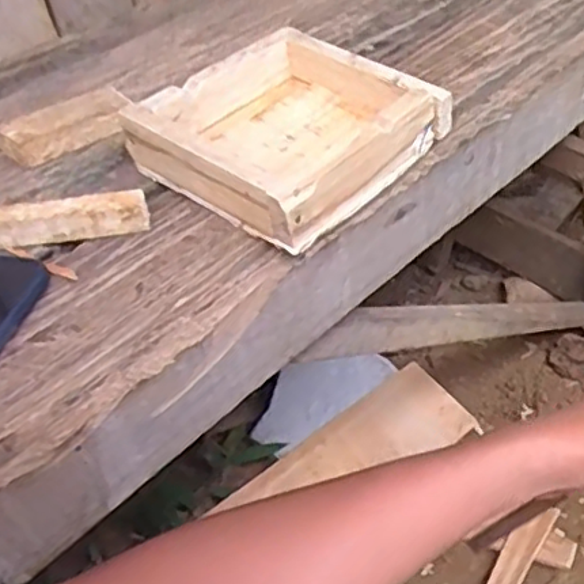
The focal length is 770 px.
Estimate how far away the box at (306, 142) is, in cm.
50.2
